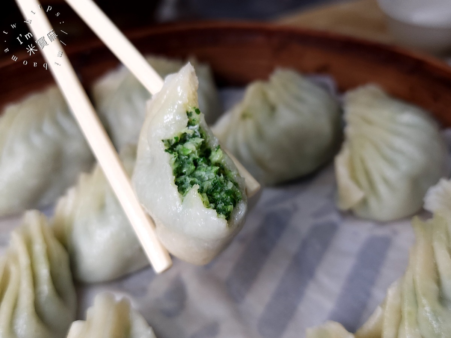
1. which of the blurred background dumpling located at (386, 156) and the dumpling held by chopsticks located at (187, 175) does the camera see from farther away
The blurred background dumpling is deeper.
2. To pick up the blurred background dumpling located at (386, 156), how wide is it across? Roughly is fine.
My estimate is 2 inches.
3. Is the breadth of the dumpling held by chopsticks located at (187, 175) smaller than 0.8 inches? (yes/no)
No.
